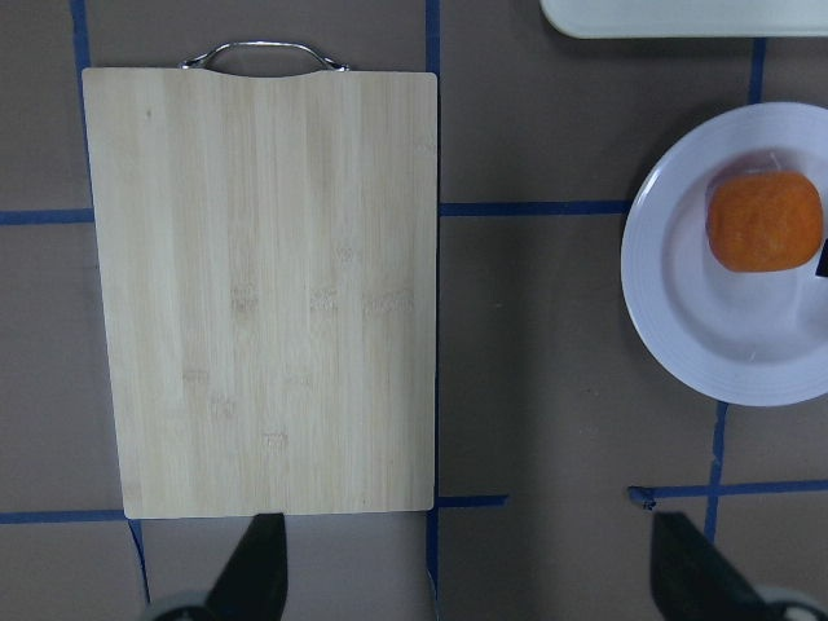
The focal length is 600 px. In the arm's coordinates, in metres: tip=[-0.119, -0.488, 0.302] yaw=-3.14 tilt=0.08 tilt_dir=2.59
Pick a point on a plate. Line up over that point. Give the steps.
Plate: pixel (743, 337)
Going straight down, the gripper lands at: (409, 328)
Error right in the picture: about 0.266 m
Error up in the picture: about -0.017 m
Picture right, in the arm's axes = (cos(yaw), sin(yaw)) = (cos(-3.14), sin(-3.14)) = (-1.000, -0.002)
Picture up, in the arm's axes = (-sin(yaw), cos(yaw)) = (0.002, -1.000)
Move = error right * picture right + error up * picture up = 0.266 * (-1.000, -0.002) + (-0.017) * (0.002, -1.000) = (-0.266, 0.016) m
Target = tip + move = (-0.119, -0.488) + (-0.266, 0.016) = (-0.385, -0.472) m
Distance to move = sqrt((-0.266)^2 + 0.016^2) = 0.266 m
Lined up already (within 0.02 m)? 0.266 >= 0.02, so no
